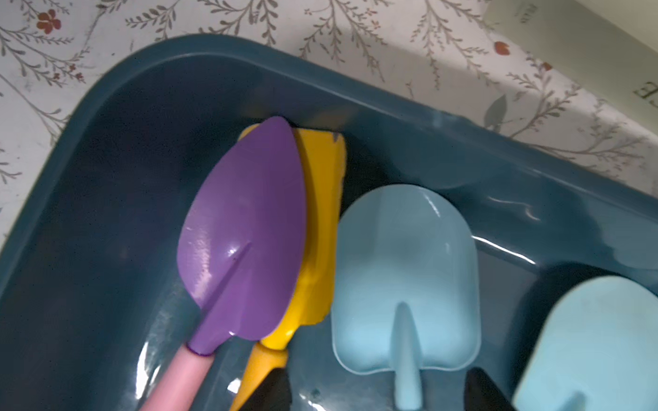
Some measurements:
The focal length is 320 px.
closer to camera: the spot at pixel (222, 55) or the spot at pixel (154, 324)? the spot at pixel (222, 55)
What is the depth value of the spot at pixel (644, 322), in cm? around 13.1 centimeters
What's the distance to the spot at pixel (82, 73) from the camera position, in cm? around 21.1 centimeters
